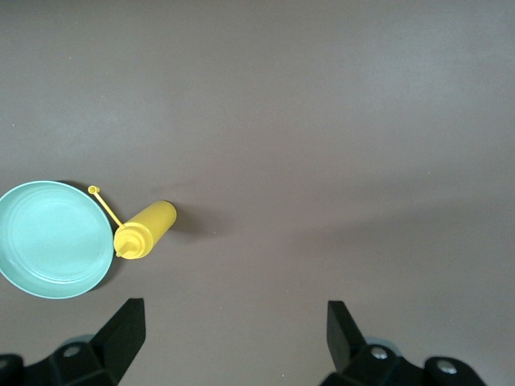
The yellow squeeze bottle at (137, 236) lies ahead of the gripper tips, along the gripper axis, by 0.215 m.
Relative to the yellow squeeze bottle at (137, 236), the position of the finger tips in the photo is lower.
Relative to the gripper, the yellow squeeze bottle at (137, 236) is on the left.
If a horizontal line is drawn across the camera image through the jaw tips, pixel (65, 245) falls above it.
